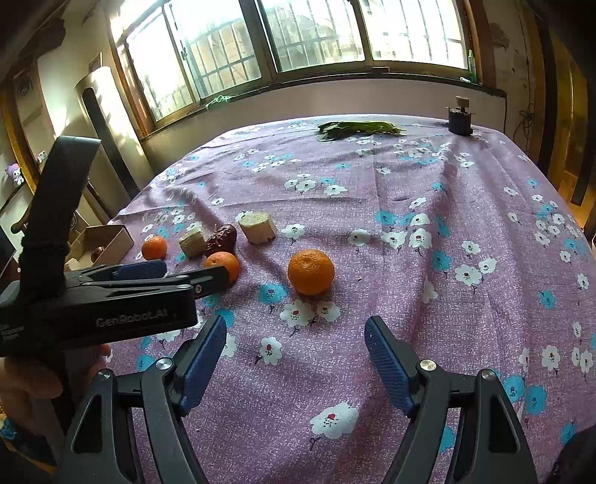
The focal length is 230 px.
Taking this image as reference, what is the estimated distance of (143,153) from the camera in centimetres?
155.1

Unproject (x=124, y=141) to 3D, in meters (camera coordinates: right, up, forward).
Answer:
(-1.419, 0.965, 1.333)

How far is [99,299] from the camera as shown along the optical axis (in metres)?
0.073

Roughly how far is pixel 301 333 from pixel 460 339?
0.385ft

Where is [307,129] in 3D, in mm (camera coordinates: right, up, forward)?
(33, 330, 524)

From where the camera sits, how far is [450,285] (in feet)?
0.502

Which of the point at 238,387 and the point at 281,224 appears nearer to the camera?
the point at 238,387

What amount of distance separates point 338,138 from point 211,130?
1385 millimetres

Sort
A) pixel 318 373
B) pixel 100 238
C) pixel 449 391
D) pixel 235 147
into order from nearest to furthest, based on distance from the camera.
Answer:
pixel 449 391
pixel 318 373
pixel 100 238
pixel 235 147

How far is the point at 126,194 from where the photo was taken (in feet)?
5.198

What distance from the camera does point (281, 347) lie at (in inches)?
6.05

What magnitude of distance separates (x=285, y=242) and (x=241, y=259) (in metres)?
0.047

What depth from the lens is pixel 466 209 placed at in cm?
20.4

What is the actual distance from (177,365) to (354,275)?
0.149m

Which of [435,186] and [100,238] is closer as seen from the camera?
[435,186]

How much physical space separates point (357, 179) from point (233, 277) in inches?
8.05

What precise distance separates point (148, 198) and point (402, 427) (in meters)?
0.593

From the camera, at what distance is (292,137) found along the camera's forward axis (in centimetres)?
48.9

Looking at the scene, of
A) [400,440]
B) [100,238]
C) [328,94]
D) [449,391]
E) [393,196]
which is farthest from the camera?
[328,94]

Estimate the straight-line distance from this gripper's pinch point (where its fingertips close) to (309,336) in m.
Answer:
0.035

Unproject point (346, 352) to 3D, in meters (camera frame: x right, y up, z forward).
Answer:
(0.035, -0.063, 0.139)

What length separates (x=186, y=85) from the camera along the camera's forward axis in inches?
52.87

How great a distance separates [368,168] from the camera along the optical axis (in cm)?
30.2

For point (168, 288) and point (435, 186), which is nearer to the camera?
point (168, 288)

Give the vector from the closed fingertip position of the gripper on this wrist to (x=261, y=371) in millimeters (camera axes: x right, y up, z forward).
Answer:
(-24, -43, 16)

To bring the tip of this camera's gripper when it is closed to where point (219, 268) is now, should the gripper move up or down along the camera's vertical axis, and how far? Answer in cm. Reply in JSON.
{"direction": "up", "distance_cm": 2.8}

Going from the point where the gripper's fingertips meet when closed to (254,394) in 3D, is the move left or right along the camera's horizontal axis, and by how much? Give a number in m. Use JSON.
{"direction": "left", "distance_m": 0.028}
